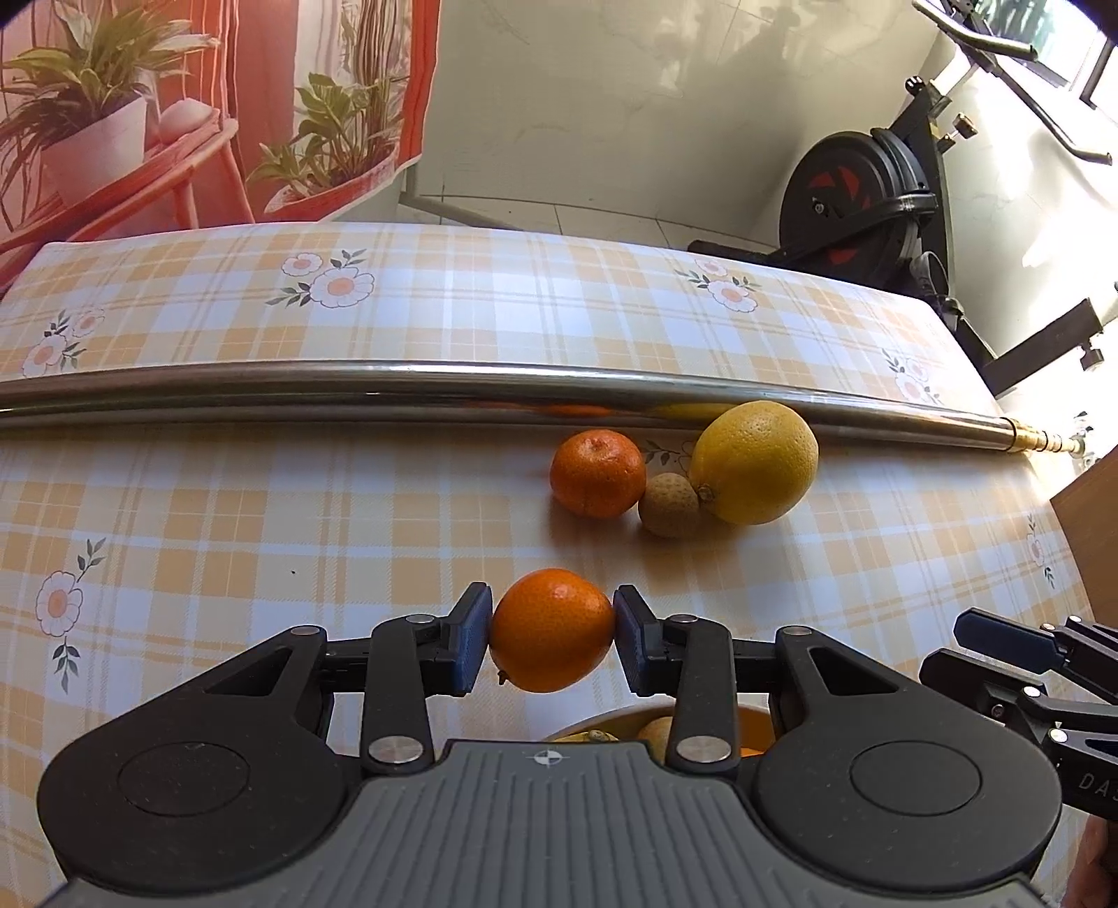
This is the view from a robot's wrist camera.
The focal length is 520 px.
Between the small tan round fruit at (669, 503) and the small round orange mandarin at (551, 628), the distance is 0.107 m.
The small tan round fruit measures 0.028 m across.
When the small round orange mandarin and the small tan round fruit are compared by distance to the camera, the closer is the small round orange mandarin.
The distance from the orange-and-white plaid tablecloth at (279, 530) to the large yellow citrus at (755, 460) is 0.202 m.
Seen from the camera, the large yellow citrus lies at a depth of 0.208 m.
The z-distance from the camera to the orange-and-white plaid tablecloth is 0.196 m.
